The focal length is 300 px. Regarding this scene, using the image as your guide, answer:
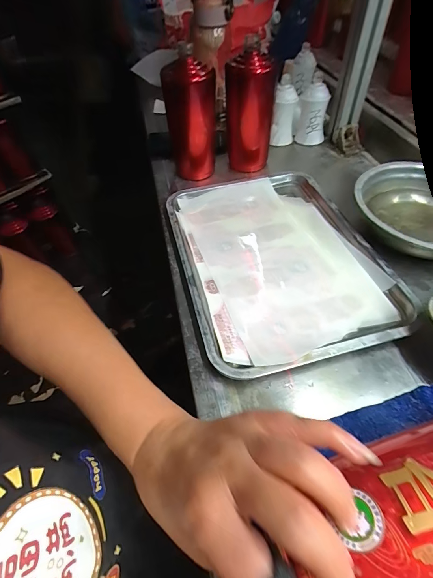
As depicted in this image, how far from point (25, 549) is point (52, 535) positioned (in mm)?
16

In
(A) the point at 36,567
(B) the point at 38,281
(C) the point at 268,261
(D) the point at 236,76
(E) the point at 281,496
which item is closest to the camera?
(E) the point at 281,496

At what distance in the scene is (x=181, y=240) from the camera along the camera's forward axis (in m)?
0.443

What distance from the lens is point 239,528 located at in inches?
5.57

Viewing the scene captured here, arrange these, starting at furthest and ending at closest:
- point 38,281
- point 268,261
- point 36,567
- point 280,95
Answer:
point 280,95 > point 268,261 > point 38,281 > point 36,567

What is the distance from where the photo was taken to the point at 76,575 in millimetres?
178

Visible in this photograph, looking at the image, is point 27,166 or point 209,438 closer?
point 209,438

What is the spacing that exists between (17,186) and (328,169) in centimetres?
88.7

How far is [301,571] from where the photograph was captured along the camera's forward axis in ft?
0.515

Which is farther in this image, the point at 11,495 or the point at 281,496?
the point at 11,495

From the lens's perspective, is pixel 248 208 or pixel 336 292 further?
pixel 248 208

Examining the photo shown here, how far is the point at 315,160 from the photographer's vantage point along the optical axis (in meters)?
0.637

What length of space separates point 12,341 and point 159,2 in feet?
3.589

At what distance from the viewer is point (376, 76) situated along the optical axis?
715mm

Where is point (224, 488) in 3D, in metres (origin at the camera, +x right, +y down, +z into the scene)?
(0.004, 0.100, 0.153)

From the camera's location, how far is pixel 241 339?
34.2 centimetres

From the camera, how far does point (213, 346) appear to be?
13.02 inches

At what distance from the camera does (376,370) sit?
0.330 meters

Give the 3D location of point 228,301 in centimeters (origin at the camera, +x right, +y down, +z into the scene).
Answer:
(1.5, 1.6, 38.3)

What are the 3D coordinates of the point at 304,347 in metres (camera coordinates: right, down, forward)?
(0.096, 0.064, 0.333)

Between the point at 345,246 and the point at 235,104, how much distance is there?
1.024 feet

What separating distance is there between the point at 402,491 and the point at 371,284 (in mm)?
278

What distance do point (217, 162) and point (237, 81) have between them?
0.554ft
